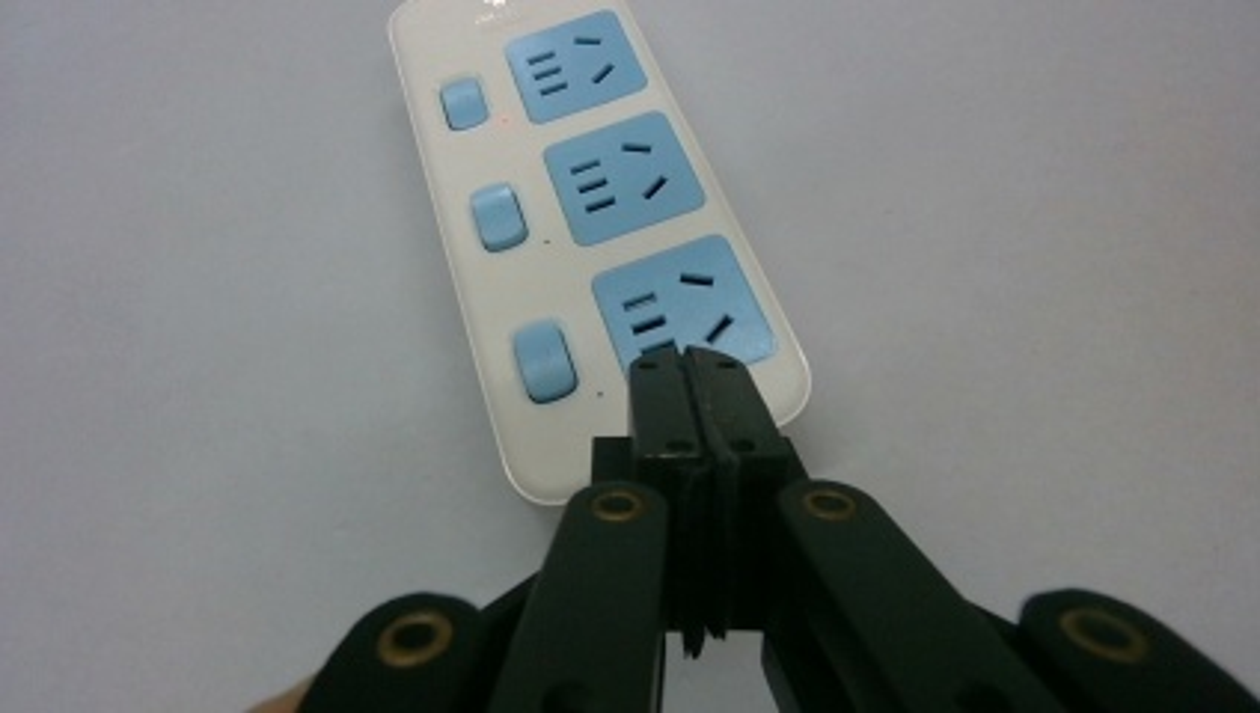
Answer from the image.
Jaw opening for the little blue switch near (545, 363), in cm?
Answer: Close to 1.2 centimeters.
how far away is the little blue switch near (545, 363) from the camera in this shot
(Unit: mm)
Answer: 146 millimeters from the camera.
